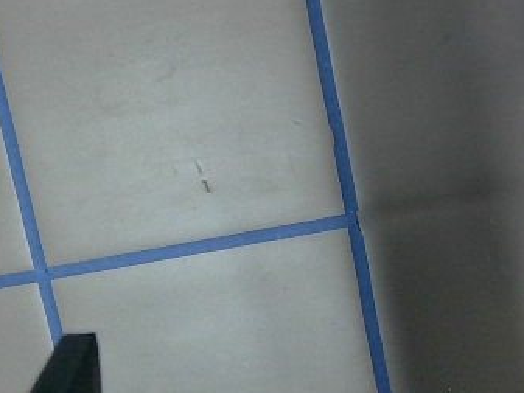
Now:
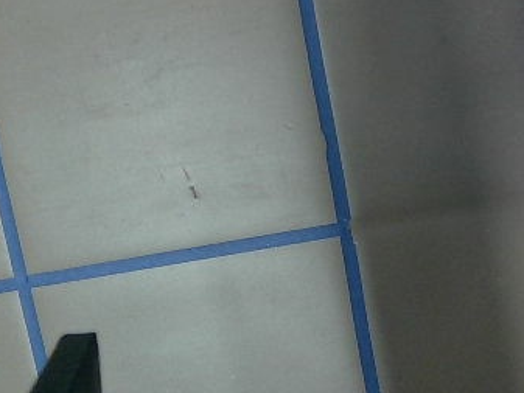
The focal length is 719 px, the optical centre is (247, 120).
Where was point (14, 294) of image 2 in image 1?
[34, 286]
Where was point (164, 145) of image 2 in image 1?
[177, 141]
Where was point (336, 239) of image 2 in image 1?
[344, 230]
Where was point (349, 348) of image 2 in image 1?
[357, 335]
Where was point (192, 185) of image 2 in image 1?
[204, 179]
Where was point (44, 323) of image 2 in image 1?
[63, 314]
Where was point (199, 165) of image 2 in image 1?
[211, 160]
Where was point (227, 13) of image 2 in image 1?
[237, 12]
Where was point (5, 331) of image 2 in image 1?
[26, 321]
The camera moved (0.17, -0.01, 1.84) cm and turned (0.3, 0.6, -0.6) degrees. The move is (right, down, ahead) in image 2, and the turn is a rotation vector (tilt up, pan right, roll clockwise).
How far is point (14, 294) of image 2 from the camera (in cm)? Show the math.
In image 1: (34, 286)
Lens distortion: small
Without the rotation = (34, 286) rotated by (-0.3, -0.6, 0.6) degrees = (24, 288)
Disparity in x = 24 - 14 = 10 px
Pixels from centre = 24 - 247 = -223 px
Depth = (focal length * move right - pixels from centre * move ahead) / disparity = (719 * 0.17 - (-223) * 1.84) / 10 = (122.23 - (-410.32)) / 10 = 532.55 / 10 = 53.3 cm
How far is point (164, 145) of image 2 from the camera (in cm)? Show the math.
In image 1: (177, 141)
Lens distortion: small
Without the rotation = (177, 141) rotated by (-0.3, -0.6, 0.6) degrees = (169, 144)
Disparity in x = 169 - 164 = 5 px, too small to triangulate
Depth by eye: about 51.8 cm
